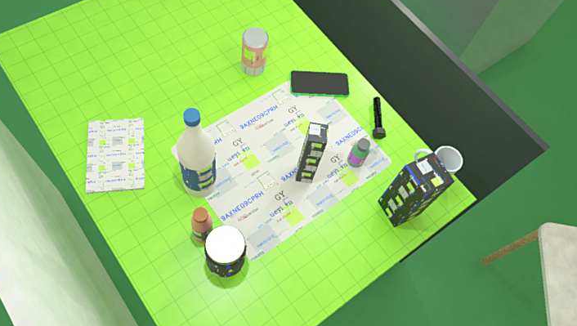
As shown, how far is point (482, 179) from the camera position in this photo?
1.340 metres

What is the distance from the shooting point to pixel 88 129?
1.126 meters

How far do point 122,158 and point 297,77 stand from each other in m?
0.494

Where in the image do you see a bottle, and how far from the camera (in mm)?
(196,156), 917 mm

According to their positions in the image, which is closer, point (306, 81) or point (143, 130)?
point (143, 130)

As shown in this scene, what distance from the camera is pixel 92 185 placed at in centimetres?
106.5

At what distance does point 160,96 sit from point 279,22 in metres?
0.410

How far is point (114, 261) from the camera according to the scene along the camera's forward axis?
1.904m

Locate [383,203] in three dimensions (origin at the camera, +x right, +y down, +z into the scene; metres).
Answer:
(0.224, 0.094, 1.114)

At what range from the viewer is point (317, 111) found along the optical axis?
1234 mm

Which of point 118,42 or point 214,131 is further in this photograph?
point 118,42

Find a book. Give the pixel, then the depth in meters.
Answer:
[115, 155], 1.104 meters

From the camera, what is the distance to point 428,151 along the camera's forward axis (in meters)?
1.117

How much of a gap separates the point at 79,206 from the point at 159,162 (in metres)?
1.056

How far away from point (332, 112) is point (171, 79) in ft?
1.405

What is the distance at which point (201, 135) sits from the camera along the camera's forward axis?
89.4 centimetres

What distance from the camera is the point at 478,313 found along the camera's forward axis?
1.983 metres

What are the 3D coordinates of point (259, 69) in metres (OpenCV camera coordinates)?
(-0.076, -0.246, 1.235)

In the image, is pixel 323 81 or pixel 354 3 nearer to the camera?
pixel 323 81

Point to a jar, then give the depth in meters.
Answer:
[225, 251], 0.929 meters
